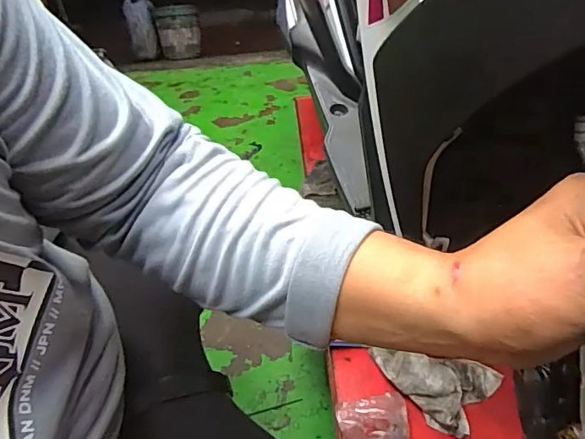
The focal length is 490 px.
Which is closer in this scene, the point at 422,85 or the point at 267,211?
the point at 267,211

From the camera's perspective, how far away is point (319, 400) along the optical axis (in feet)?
2.83

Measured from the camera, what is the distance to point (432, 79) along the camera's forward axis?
1.379ft

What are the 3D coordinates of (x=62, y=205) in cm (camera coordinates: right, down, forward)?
(-13.7, -0.8, 30.5)

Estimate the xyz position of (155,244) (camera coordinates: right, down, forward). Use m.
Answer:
(-0.089, 0.017, 0.328)

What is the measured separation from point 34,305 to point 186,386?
0.23 m

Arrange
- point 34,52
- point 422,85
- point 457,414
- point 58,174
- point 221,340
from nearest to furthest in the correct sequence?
point 34,52 < point 58,174 < point 422,85 < point 457,414 < point 221,340

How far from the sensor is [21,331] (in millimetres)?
276

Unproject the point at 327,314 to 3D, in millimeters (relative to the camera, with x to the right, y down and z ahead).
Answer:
(20, 53, 271)

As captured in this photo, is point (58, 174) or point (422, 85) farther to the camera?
point (422, 85)

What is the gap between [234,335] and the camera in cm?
100.8

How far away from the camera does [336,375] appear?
0.74 m

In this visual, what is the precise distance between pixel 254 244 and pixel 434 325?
113 mm

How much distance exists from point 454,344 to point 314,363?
72.3 cm

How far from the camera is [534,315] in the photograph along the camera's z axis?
200mm

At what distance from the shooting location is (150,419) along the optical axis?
45.0cm

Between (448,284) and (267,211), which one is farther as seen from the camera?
(267,211)

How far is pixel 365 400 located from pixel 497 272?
1.622 ft

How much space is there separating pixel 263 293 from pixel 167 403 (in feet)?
0.77

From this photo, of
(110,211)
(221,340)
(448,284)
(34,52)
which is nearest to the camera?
(448,284)

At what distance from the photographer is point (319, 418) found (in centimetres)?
83.6

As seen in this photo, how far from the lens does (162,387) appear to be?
48.0cm

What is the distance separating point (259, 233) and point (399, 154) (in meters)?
0.23
